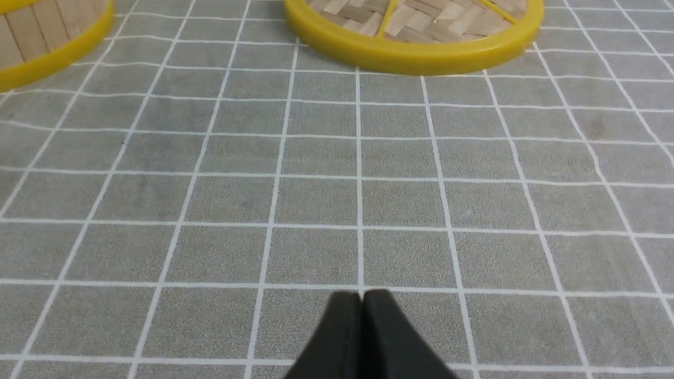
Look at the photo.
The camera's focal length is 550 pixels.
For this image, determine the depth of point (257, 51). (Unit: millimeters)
Maybe 427 mm.
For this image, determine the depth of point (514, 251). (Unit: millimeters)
Maybe 282 mm.
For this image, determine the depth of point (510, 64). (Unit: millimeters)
Maybe 419 mm.
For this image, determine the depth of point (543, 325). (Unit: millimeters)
Maybe 250 mm.
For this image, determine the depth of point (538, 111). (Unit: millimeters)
Maybe 376 mm.
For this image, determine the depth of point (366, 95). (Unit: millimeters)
Maybe 386 mm.
